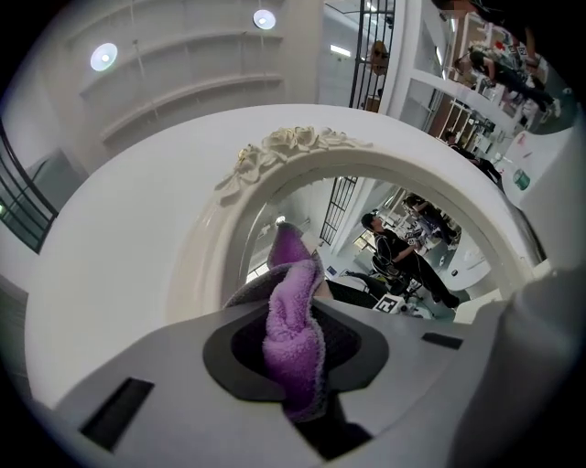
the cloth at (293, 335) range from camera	7cm
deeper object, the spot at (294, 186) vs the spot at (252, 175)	the spot at (294, 186)
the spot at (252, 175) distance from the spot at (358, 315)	17cm
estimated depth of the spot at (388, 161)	23cm
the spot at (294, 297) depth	8cm
